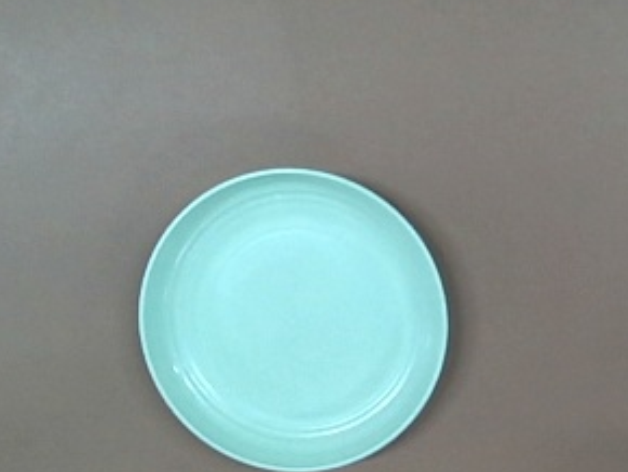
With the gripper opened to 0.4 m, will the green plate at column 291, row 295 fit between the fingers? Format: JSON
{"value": true}
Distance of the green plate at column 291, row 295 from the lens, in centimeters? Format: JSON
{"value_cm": 55.7}
